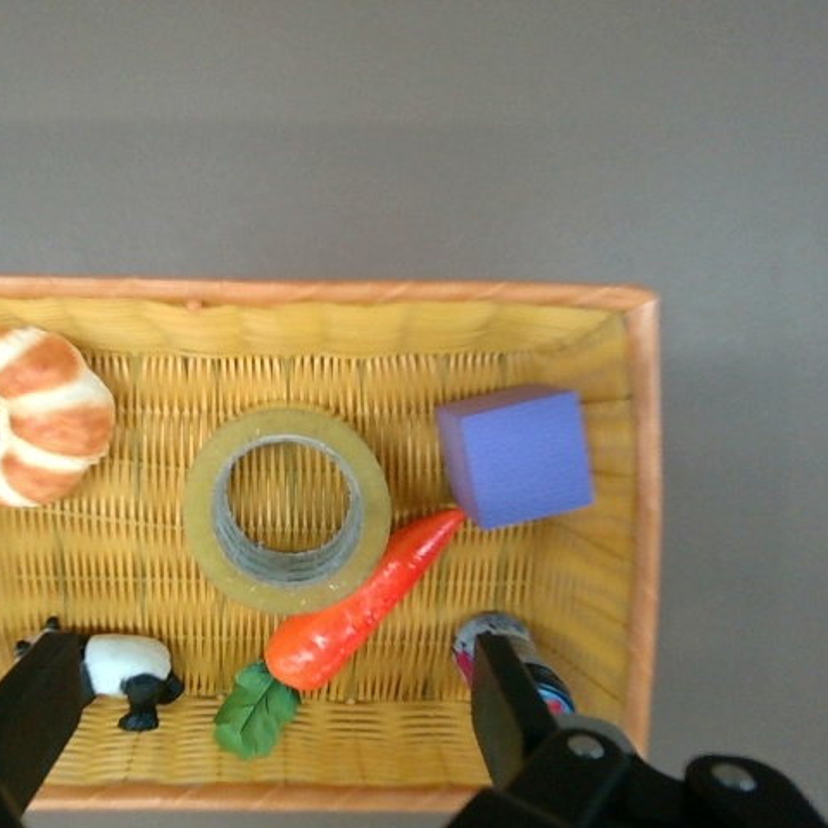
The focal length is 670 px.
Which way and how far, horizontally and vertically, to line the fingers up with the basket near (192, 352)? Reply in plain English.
2.4 inches to the left and 3.2 inches up, roughly.

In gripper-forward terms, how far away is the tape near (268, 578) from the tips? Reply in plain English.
7.7 inches or so.

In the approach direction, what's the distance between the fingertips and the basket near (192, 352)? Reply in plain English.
Around 9.0 inches forward.

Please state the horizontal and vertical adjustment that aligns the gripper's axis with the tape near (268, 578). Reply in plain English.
To center the tape near (268, 578) on the tool axis, the gripper moves 0.7 inches to the left and 1.6 inches down.

